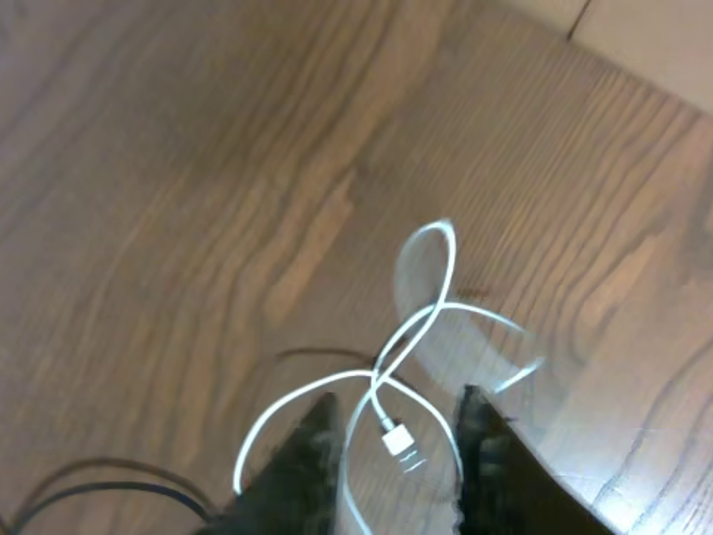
How far apart are the spot at (542, 106) and the spot at (532, 303) in real space, point to point? (Unit: cm) Digits only.
Answer:
13.6
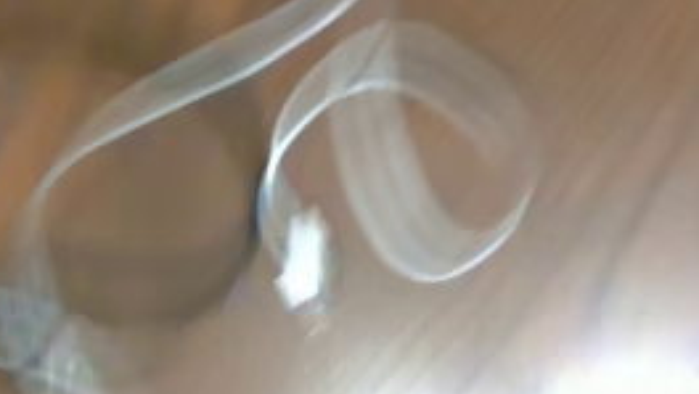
How far apart are the spot at (1, 80) and the spot at (117, 358) in real space, point to point? (Unit: cm) Digits only.
Answer:
12.2
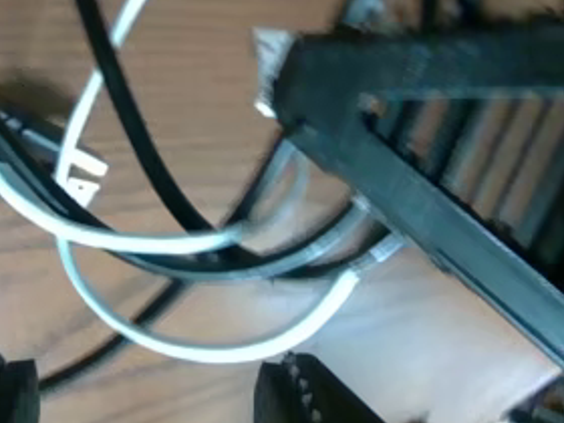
How far apart are the spot at (278, 375) and the spot at (139, 103) in real space, point to point? (Unit: cm) Digits only.
Answer:
16.7
